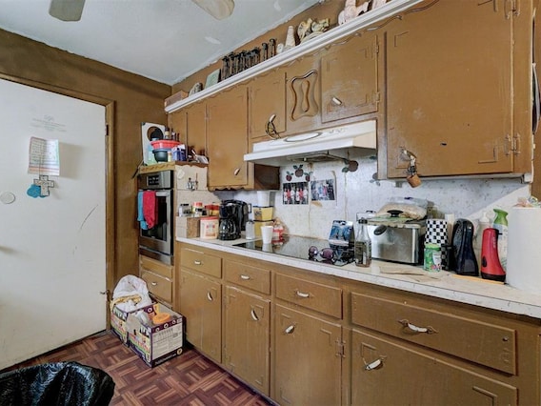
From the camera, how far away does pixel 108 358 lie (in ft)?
6.76

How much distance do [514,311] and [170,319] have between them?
2.11 m

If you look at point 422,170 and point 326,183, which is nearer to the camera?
point 422,170

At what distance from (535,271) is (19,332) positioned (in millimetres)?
3176

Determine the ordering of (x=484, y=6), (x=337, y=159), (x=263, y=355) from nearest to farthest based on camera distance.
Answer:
(x=484, y=6)
(x=263, y=355)
(x=337, y=159)

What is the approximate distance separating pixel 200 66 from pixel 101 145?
123 cm

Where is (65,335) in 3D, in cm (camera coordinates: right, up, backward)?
(-177, -115, -219)

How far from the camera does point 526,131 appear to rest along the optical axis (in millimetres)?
1052

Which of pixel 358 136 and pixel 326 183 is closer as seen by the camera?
pixel 358 136

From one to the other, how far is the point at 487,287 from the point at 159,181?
234cm

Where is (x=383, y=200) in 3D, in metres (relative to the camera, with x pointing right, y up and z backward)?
(0.73, 0.02, -1.69)

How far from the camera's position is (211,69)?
253 centimetres

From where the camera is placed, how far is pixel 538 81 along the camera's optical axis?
1.19 m

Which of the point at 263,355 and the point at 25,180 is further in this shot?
the point at 25,180

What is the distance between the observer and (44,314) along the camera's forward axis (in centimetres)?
208

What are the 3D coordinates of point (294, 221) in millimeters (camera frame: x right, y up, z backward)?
(201, -156, -2177)

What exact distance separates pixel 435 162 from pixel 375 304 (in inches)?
28.4

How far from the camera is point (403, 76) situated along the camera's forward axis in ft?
4.32

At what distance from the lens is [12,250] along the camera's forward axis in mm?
1927

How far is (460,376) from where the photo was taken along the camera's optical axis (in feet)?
3.26

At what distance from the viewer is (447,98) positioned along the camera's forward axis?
1.20 meters

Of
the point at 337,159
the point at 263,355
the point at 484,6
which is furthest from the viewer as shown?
the point at 337,159

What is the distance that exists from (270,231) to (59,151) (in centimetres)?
189
